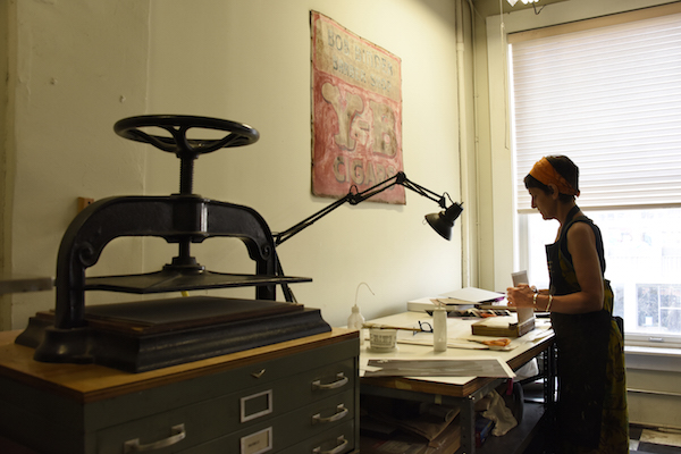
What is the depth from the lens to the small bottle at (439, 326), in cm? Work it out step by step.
Opposite edges: (439, 306), (441, 352)
Physical size parallel to the image plane ≈ 16.2 cm
Size in the image = √((441 − 439)² + (352 − 306)²) = 46 px
Focal length ≈ 520 px
Distance = focal length × physical size ÷ size in the image = 520 × 16.2 ÷ 46 = 183.1 cm
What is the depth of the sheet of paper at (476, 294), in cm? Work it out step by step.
Opposite edges: (440, 295), (504, 296)
Physical size parallel to the image plane ≈ 35.2 cm
Size in the image = √((504 − 440)² + (296 − 295)²) = 64 px
Distance = focal length × physical size ÷ size in the image = 520 × 35.2 ÷ 64 = 286.0 cm
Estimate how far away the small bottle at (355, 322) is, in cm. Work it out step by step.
Opposite edges: (354, 304), (363, 344)
Physical size parallel to the image plane ≈ 16.4 cm
Size in the image = √((363 − 354)² + (344 − 304)²) = 41 px
Distance = focal length × physical size ÷ size in the image = 520 × 16.4 ÷ 41 = 208.0 cm
